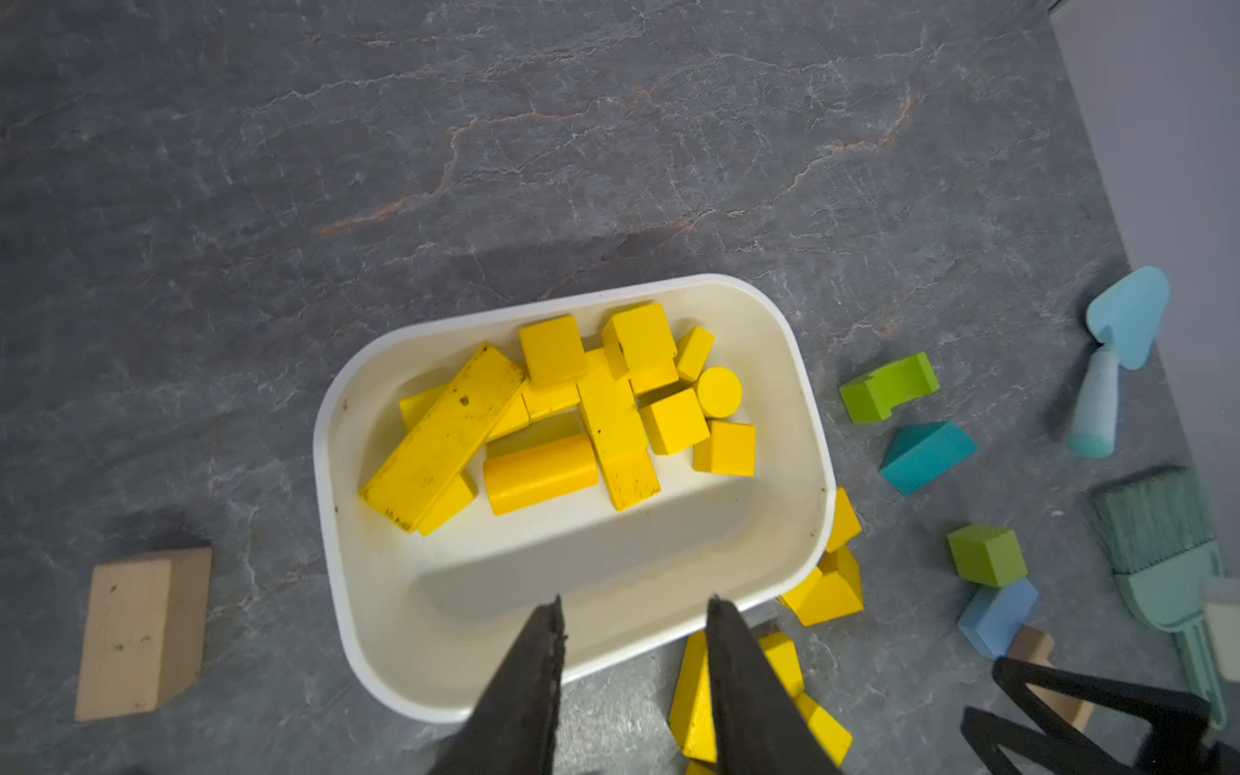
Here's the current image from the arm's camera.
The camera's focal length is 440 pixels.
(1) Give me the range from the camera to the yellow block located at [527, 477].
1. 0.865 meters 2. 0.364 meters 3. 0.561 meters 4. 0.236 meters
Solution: 4
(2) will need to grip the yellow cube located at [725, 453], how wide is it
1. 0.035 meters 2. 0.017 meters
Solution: 1
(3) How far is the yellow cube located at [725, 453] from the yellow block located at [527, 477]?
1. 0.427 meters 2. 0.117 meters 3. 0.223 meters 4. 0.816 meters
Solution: 2
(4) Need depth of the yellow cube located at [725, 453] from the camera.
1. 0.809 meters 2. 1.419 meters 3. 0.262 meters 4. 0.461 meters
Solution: 3
